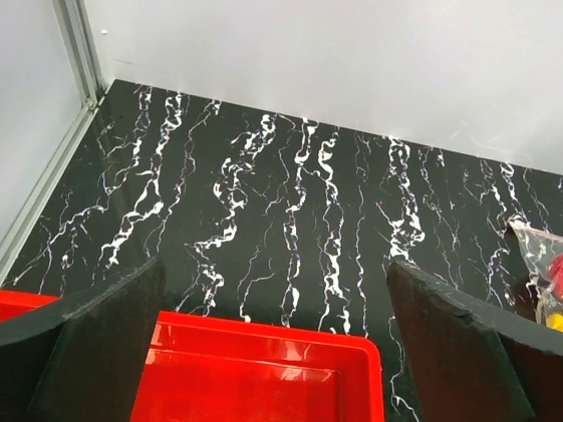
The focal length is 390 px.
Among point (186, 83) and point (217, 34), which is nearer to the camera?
point (217, 34)

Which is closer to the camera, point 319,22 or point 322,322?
point 322,322

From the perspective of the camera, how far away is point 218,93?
0.677m

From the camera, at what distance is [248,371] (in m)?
0.440

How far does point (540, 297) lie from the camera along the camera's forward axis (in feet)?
1.838

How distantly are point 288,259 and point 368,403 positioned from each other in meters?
0.214

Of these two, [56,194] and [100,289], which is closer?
[100,289]

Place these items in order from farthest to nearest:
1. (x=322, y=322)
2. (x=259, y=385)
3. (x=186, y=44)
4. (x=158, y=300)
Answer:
(x=186, y=44) → (x=322, y=322) → (x=259, y=385) → (x=158, y=300)

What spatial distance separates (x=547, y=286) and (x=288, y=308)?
0.390 metres

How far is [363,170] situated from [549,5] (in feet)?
1.062

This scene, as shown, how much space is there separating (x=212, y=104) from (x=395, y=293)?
608 mm

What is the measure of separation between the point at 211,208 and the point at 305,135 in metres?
0.223

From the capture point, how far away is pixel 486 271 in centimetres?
58.2

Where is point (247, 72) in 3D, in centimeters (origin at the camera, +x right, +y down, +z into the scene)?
(-5.5, -22.4, 63.7)

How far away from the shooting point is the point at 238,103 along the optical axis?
69.0cm

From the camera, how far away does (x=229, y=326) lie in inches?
15.29

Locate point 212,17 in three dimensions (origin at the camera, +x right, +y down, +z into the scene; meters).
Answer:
(-0.100, -0.279, 0.566)

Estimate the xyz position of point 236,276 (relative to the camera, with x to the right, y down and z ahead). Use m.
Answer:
(-0.059, 0.085, 0.507)

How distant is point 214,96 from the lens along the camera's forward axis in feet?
2.243

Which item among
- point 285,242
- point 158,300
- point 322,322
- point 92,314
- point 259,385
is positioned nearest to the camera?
point 92,314

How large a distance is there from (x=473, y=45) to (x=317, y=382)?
0.505 metres

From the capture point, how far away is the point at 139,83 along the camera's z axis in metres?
0.676

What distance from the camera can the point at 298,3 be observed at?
537 millimetres
